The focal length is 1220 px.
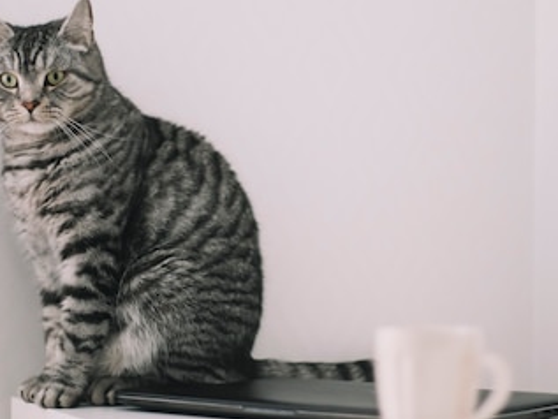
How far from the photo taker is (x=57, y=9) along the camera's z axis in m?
1.72

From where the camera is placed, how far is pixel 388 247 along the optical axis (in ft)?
6.53

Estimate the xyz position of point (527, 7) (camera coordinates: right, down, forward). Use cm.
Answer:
(44, -36, 214)

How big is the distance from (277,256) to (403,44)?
16.8 inches

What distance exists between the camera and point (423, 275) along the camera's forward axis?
6.64 feet

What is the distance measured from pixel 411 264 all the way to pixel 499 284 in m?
0.19

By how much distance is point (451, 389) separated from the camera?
98cm

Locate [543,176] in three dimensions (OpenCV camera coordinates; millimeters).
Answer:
(464, -57, 2118)

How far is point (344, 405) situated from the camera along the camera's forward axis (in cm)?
130

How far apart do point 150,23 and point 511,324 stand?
82 cm

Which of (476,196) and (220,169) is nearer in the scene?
(220,169)

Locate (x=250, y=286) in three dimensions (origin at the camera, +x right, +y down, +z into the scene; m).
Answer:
(-0.04, 0.10, 1.67)

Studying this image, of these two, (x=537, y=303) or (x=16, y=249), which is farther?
(x=537, y=303)

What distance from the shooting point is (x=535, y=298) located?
83.7 inches

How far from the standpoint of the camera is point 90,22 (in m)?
1.58

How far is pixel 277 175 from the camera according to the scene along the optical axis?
6.22 ft

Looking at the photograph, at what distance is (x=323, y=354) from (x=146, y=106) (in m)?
0.48

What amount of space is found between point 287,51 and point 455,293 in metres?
0.50

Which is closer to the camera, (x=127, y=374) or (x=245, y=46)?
(x=127, y=374)

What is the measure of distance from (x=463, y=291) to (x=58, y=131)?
0.80 metres

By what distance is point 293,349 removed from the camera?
6.20 ft
